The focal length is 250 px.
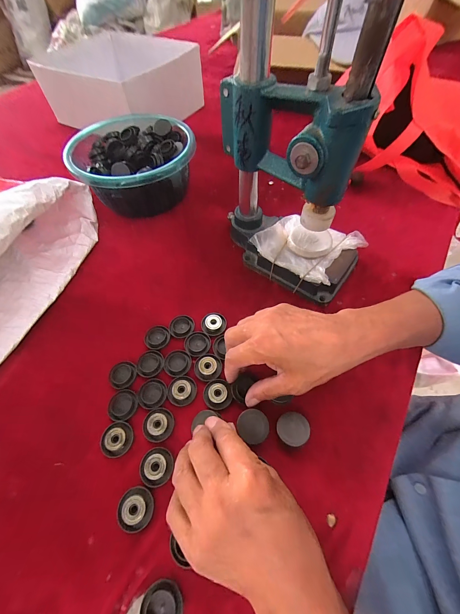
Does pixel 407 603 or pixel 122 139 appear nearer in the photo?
pixel 407 603

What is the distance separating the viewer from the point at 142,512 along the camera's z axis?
0.749ft

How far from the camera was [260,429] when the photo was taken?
0.837ft

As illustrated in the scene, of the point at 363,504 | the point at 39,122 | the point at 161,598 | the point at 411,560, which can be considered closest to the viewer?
the point at 161,598

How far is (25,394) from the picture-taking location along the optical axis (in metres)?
0.294

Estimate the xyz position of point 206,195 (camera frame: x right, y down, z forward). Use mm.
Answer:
(-45, -215, 481)

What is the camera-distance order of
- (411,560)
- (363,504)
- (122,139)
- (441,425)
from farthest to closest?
(122,139), (441,425), (411,560), (363,504)

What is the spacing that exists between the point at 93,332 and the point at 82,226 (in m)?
0.184

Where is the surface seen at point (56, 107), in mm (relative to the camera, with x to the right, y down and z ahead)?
(-431, -494, 618)

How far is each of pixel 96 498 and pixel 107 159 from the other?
51.2 cm

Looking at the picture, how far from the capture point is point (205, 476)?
0.600 feet

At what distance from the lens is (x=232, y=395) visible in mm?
279

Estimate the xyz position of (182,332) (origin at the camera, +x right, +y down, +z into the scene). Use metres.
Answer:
(-0.061, 0.033, 0.324)

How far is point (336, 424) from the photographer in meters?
0.271

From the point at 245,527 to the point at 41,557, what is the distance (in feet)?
0.677

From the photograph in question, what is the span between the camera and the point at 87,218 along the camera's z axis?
39.7 centimetres

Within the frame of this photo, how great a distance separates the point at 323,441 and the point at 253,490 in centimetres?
12.8

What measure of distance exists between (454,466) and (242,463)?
265 millimetres

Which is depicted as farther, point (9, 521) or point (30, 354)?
point (30, 354)

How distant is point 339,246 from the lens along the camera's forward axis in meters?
0.357

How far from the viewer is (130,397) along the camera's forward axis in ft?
0.939

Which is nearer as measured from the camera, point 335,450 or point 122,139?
point 335,450

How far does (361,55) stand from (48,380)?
44.0 centimetres
